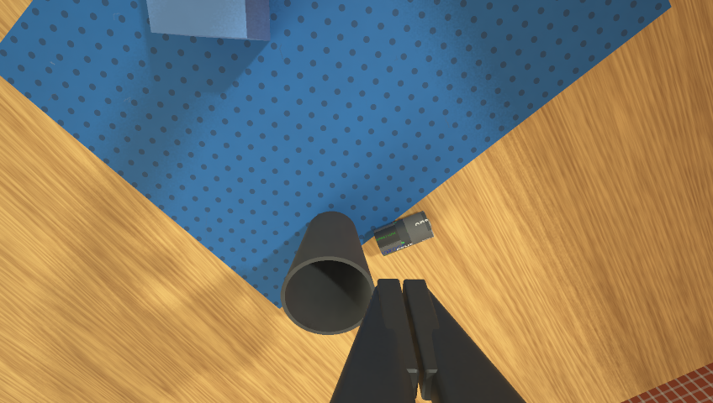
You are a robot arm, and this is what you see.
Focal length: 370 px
**How far away from the fingertips is the battery?
(a) 13.5 cm
(b) 8.6 cm
(c) 21.3 cm**
c

**Guess how far the cup is from the lens.
(a) 69.0 cm
(b) 32.0 cm
(c) 148.6 cm
(d) 320.1 cm**
b

**Would the spot at pixel (x=584, y=99) remain out ahead of the end effector after it moves 50 cm forward?
(a) Yes
(b) No**
b

**Estimate the sideways and vertical offset of the spot at pixel (x=584, y=99) from the gripper's line of sight.
(a) right by 18.3 cm, down by 4.0 cm
(b) left by 18.3 cm, up by 4.0 cm
(c) left by 18.3 cm, down by 4.0 cm
(d) right by 18.3 cm, up by 4.0 cm**
d

**How far is it from the fingertips to the spot at pixel (x=586, y=300)?
(a) 82.4 cm
(b) 55.4 cm
(c) 37.3 cm**
c

**To grab the cup, do I steer left or right?
(a) right
(b) left**
b

**Is the gap between the fingertips and the spot at pixel (x=451, y=180) smaller than 50 cm?
(a) No
(b) Yes**
b

